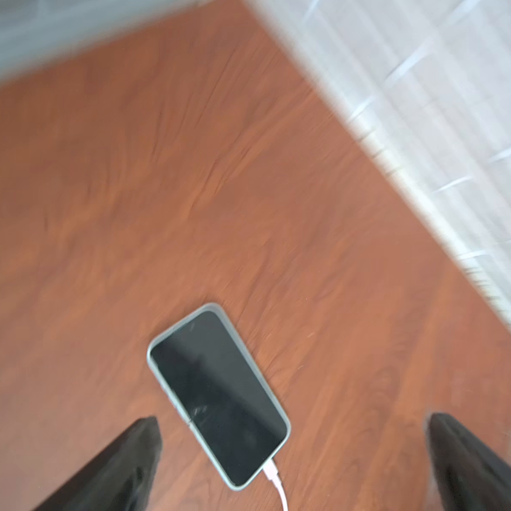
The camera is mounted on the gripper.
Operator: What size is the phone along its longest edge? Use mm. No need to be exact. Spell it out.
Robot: One hundred fifty-two millimetres
